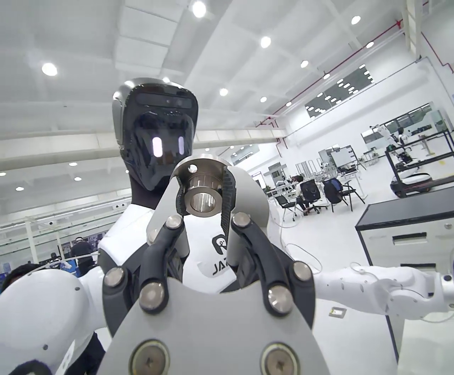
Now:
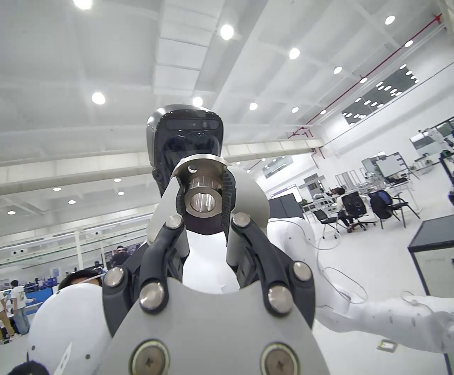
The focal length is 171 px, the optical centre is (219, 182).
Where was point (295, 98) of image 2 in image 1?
[264, 88]
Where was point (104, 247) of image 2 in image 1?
[60, 238]
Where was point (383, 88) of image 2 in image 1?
[343, 85]
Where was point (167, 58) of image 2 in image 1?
[131, 30]
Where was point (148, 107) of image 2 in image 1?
[108, 82]
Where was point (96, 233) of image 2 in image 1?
[50, 223]
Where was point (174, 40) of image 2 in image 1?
[140, 10]
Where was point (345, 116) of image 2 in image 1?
[307, 109]
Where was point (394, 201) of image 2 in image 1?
[344, 188]
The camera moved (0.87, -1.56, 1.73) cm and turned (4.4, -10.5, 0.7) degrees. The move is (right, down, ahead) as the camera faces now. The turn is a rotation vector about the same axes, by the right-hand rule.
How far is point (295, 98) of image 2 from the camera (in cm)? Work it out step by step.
In image 1: (264, 88)
Lens distortion: small
Corrected for the turn = (264, 88) rotated by (-4.4, 10.5, -0.7) degrees = (296, 98)
Disparity in x = 296 - 295 = 1 px, too small to triangulate
Depth by eye ≈ 467.9 cm
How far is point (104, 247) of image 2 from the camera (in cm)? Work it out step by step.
In image 1: (60, 238)
Lens distortion: too large to triangulate
Depth by eye ≈ 483.0 cm
